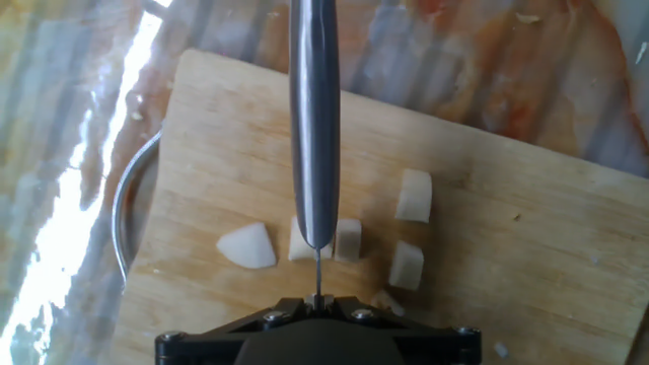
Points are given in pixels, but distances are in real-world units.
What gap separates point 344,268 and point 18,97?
27.4cm

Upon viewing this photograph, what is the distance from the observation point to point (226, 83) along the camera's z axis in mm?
307

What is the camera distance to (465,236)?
0.974ft

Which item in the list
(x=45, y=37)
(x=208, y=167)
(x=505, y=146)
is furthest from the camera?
(x=45, y=37)

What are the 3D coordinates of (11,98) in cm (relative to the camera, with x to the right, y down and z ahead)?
(-23.8, -6.0, 34.6)

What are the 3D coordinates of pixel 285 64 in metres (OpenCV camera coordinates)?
(-0.029, -0.079, 0.319)

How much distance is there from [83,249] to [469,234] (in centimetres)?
28.2

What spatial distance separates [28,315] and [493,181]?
0.362 meters

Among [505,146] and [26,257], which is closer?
[505,146]

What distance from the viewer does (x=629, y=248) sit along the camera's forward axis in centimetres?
28.6

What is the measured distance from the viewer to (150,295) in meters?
0.329

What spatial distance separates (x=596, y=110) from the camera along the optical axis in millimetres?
298

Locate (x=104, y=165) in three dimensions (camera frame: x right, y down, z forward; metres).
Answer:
(-0.165, -0.009, 0.341)

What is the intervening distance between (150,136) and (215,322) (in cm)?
14.2

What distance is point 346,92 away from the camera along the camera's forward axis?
0.300 m

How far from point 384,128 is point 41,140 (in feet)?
0.843

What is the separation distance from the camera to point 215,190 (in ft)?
1.034

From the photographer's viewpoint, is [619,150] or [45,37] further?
[45,37]

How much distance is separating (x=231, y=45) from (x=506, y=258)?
0.768 ft

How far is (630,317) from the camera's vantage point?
0.950 ft

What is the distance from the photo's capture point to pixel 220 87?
308mm

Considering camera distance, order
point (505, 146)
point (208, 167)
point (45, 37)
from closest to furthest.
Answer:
point (505, 146) < point (208, 167) < point (45, 37)

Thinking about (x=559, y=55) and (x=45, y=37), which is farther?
(x=45, y=37)
